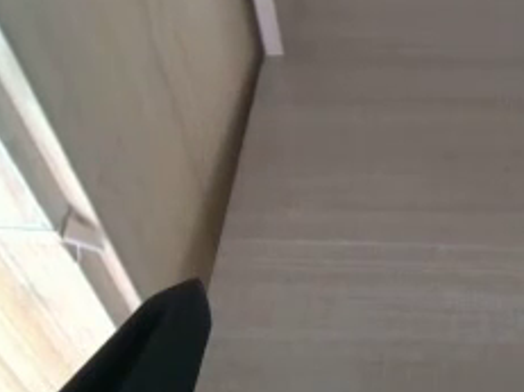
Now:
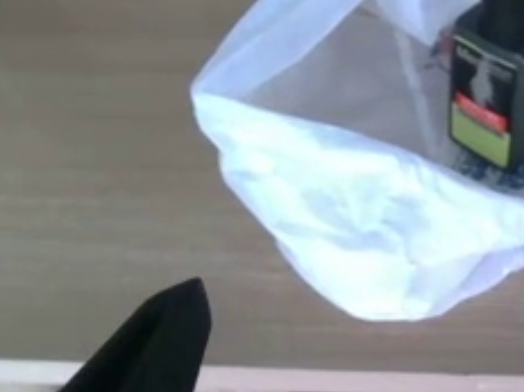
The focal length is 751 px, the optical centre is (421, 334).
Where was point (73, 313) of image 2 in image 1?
[509, 369]
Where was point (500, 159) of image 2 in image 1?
out of view
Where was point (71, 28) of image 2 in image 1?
[384, 61]
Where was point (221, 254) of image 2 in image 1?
out of view
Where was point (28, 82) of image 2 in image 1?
[362, 119]
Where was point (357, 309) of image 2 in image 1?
out of view
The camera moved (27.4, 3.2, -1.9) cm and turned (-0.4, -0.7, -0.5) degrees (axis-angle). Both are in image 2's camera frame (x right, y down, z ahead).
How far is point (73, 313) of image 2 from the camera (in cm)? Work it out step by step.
Same point in image 1: (509, 369)
Lens distortion: small
Without the rotation = (509, 369) rotated by (0.4, 0.7, 0.5) degrees = (518, 365)
Shift in x = 518 - 73 = 445 px
Pixels from centre = 518 - 421 = 97 px
Depth = (focal length * move right - pixels from centre * move ahead) / shift = (751 * 27.4 - 97 * (-1.9)) / 445 = (20577.4 - (-184.3)) / 445 = 20761.7 / 445 = 46.7 cm
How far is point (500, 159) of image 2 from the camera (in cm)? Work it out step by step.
Same point in image 1: out of view, so can't triangulate
Depth by eye: about 52.1 cm
